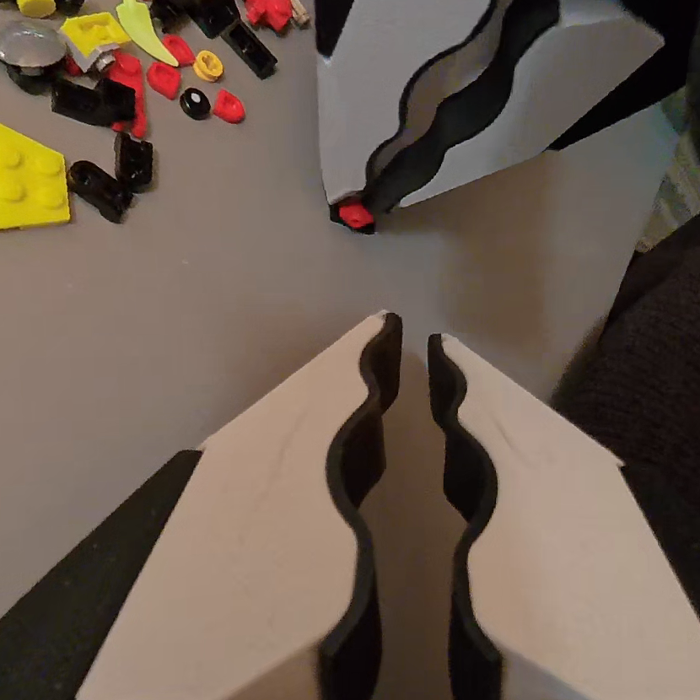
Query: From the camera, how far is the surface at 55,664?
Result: approximately 7.0 centimeters
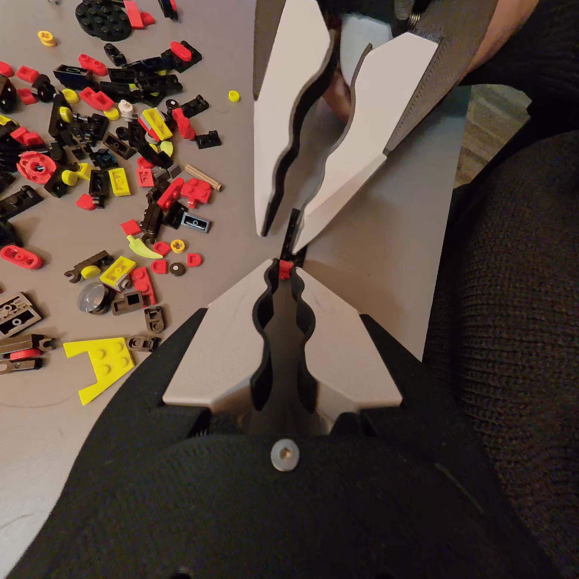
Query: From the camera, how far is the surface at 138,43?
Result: approximately 17.2 centimeters
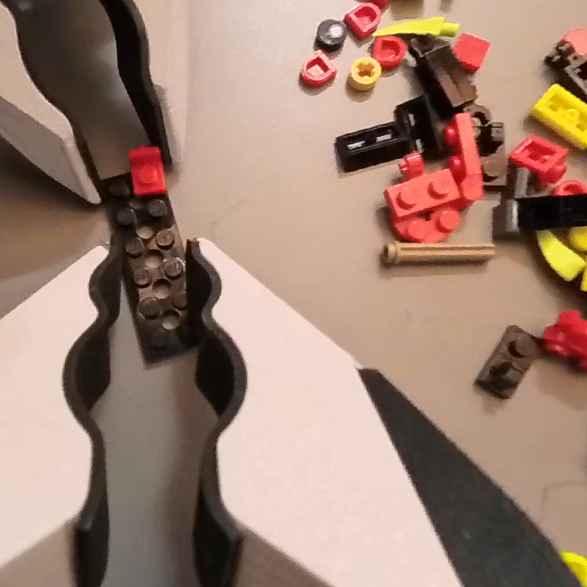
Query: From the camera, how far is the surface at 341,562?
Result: approximately 6.9 centimeters
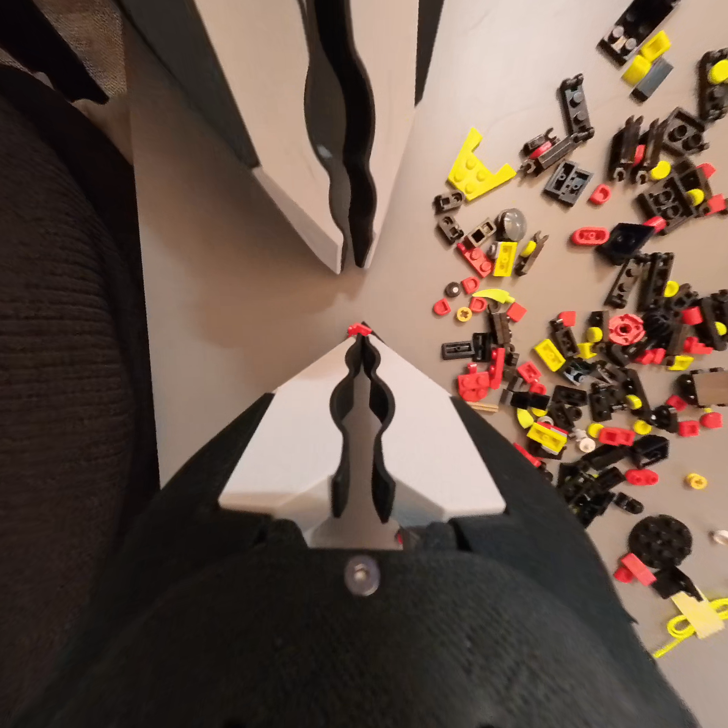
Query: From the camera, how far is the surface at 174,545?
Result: approximately 5.7 centimeters
